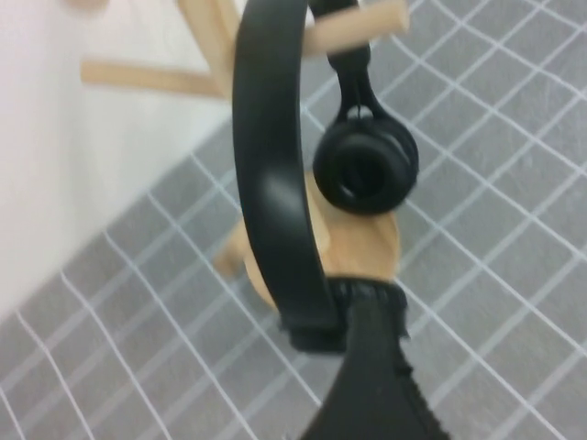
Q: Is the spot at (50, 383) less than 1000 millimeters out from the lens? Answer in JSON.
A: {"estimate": true}
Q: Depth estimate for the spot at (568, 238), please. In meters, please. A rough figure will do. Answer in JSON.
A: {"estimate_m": 0.34}
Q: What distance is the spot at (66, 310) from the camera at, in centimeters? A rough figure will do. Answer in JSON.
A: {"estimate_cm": 44}
